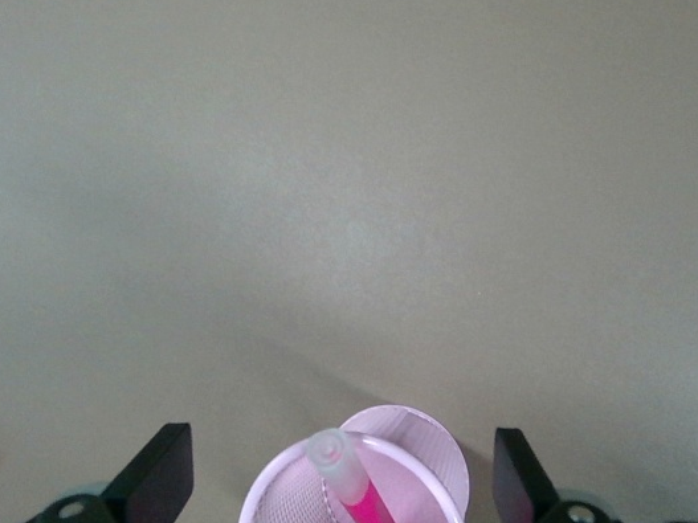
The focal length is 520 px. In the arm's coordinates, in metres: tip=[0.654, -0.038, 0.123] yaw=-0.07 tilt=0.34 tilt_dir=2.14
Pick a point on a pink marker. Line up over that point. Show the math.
Pink marker: pixel (333, 456)
Where the gripper would land: (365, 443)
Gap right in the image ~ -0.009 m
Gap up in the image ~ -0.003 m
Image right, in the arm's axes = (cos(yaw), sin(yaw)) = (cos(-0.07), sin(-0.07)) = (0.998, -0.070)
Image up, in the arm's axes = (-sin(yaw), cos(yaw)) = (0.070, 0.998)
Move = gap right * image right + gap up * image up = -0.009 * (0.998, -0.070) + (-0.003) * (0.070, 0.998) = (-0.009, -0.002) m
Target = tip + move = (0.654, -0.038) + (-0.009, -0.002) = (0.645, -0.040) m
Distance to move = sqrt((-0.009)**2 + (-0.002)**2) = 0.009 m
Already lined up (within 0.02 m)? 0.009 < 0.02, so yes
